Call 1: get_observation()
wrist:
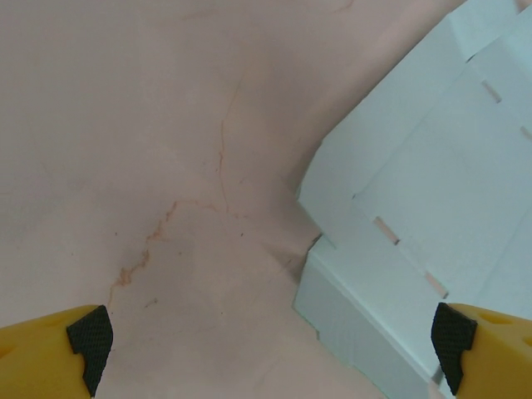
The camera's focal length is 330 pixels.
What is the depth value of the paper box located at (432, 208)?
The paper box located at (432, 208) is at a depth of 20.1cm.

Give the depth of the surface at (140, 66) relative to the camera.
Seen from the camera, the surface at (140, 66) lies at a depth of 16.3cm.

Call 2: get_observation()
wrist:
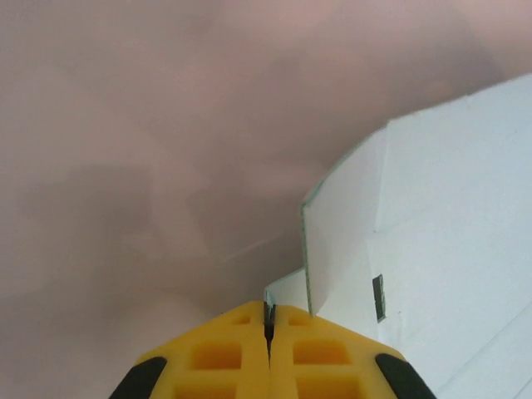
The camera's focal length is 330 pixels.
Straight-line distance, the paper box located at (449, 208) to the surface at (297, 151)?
Measured in 3D, the distance from the paper box located at (449, 208) to the surface at (297, 151) is 9.0cm.

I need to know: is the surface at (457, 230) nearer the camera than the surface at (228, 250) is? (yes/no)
no

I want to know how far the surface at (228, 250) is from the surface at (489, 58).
The surface at (489, 58) lies at a distance from the surface at (228, 250) of about 18.0cm.

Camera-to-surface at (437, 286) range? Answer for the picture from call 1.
The surface at (437, 286) lies at roughly 19.2cm from the camera.

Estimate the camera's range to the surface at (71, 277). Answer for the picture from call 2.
The depth at the surface at (71, 277) is 9.0cm.

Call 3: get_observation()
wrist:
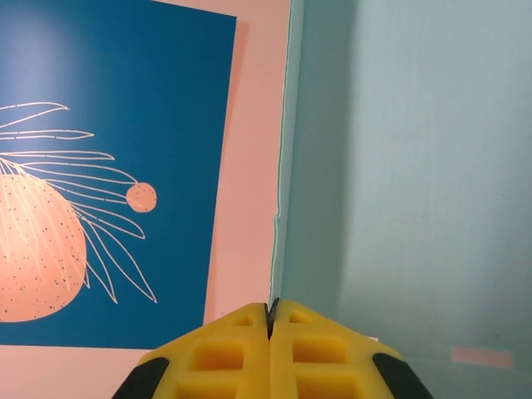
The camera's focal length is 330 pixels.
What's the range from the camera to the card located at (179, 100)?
The camera sees the card located at (179, 100) at a depth of 39.1cm.

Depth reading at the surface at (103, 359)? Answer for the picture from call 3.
In camera coordinates, the surface at (103, 359) has a depth of 40.2cm.

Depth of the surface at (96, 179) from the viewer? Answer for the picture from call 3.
The z-distance from the camera to the surface at (96, 179) is 38.5cm.

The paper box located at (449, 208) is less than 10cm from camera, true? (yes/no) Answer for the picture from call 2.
no

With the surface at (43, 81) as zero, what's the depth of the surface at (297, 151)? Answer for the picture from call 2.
The distance from the camera to the surface at (297, 151) exceeds that to the surface at (43, 81) by 3.6cm.

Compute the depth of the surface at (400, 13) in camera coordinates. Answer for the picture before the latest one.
From where the picture was taken, the surface at (400, 13) is about 14.7cm away.

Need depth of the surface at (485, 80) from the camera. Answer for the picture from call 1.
The surface at (485, 80) lies at roughly 23.8cm from the camera.

